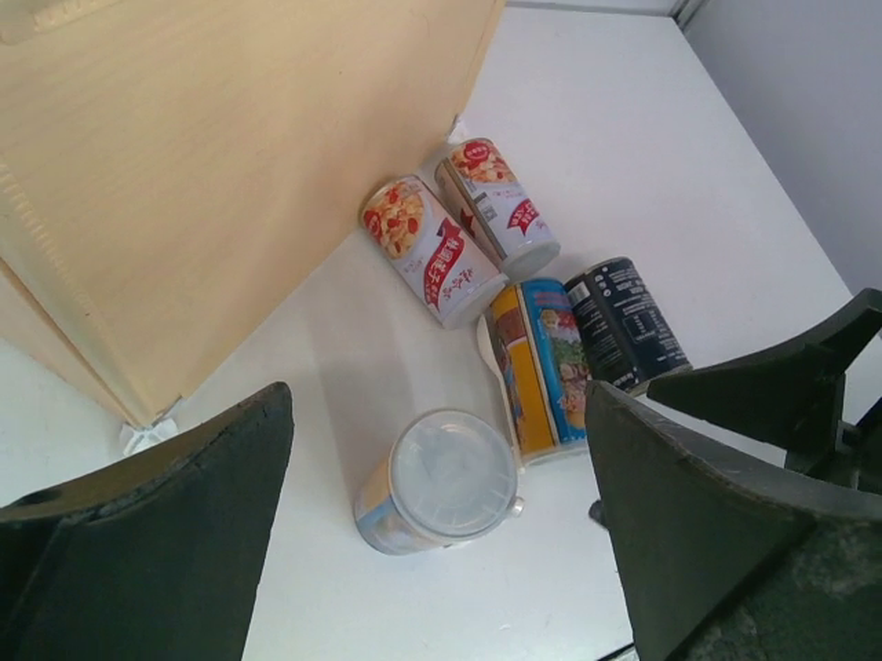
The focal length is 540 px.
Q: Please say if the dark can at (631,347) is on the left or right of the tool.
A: right
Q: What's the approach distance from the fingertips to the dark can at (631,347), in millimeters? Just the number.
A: 181
